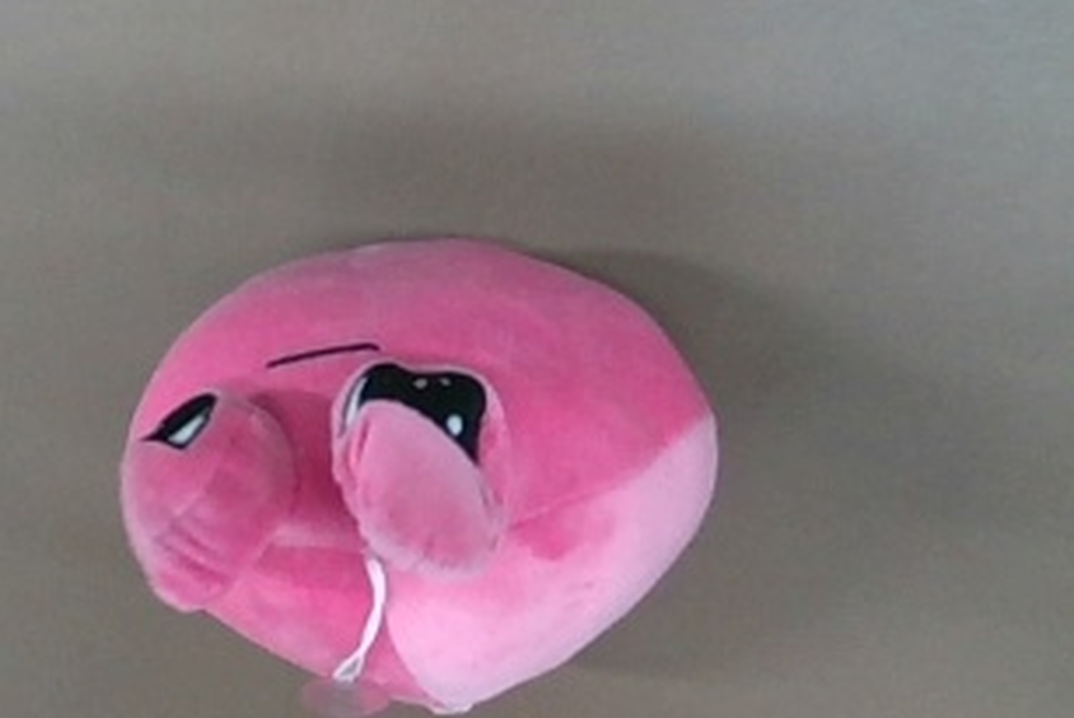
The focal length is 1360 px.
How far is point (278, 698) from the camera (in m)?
0.555
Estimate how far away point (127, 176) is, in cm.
53.0
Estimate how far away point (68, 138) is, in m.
0.535
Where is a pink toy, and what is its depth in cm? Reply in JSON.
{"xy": [421, 457], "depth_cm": 31.5}
